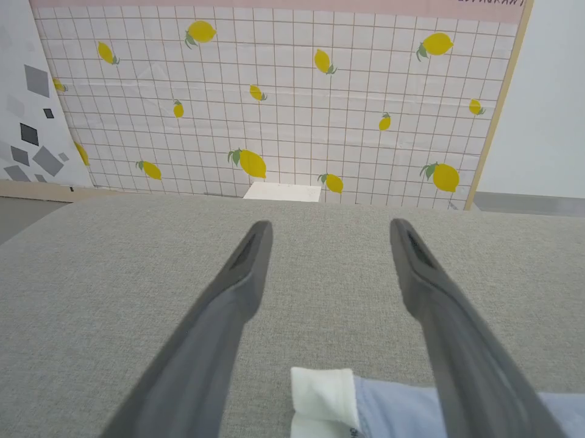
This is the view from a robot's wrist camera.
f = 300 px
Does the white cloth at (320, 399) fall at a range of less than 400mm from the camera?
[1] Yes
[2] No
[1] Yes
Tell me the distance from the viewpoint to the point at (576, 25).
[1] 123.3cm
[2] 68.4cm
[2] 68.4cm
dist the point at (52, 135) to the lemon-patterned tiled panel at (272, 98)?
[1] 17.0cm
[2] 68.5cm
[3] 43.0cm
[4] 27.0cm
[2] 68.5cm
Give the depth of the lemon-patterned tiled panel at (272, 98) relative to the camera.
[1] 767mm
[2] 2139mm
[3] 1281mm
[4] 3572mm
[1] 767mm
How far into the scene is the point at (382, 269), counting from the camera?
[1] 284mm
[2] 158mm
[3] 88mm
[1] 284mm
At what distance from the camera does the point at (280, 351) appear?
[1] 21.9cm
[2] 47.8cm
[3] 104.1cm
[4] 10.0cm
[1] 21.9cm
